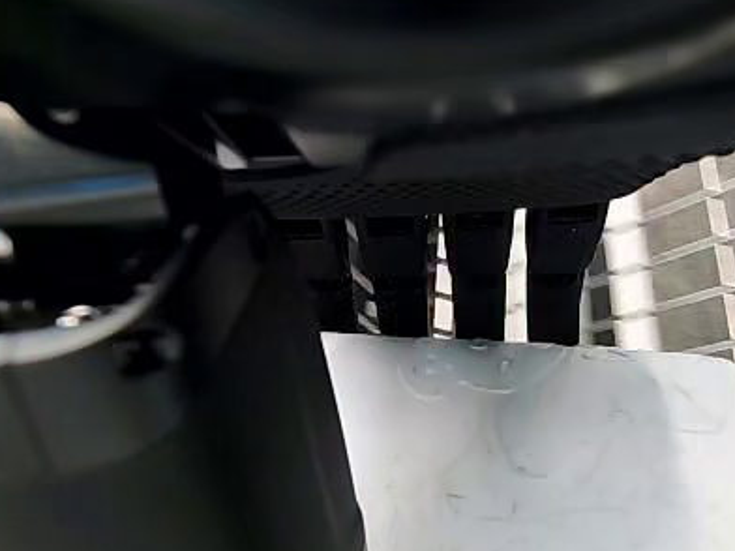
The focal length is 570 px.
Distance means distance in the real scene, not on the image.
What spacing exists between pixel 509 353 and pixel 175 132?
8.1cm

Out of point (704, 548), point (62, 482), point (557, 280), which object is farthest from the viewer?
point (557, 280)

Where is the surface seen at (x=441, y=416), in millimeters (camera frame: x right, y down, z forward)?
(15, 28, 109)

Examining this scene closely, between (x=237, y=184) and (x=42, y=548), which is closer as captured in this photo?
(x=42, y=548)

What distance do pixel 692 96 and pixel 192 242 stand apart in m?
0.046

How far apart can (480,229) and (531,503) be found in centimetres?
5.4

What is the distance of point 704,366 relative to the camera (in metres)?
0.110

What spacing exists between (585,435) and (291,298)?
73 millimetres

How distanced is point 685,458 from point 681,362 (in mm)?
20

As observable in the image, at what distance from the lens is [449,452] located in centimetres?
10.6

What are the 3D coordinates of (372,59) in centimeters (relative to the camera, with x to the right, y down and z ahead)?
(0.1, -1.7, 4.7)

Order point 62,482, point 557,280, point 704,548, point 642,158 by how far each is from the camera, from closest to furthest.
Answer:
point 62,482 < point 642,158 < point 704,548 < point 557,280

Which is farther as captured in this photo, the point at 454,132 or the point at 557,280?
the point at 557,280

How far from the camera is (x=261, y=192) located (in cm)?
7.8

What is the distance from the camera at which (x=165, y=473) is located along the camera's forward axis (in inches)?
1.81

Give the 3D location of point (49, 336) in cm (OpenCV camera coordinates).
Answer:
(-2.2, 0.5, 4.3)

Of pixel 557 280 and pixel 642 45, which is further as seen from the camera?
pixel 557 280

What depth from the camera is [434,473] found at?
104mm

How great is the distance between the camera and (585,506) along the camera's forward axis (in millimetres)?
100

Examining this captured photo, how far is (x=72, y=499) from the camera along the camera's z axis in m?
0.045

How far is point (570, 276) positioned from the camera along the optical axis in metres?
0.119

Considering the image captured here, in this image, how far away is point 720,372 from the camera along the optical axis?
10.9 cm
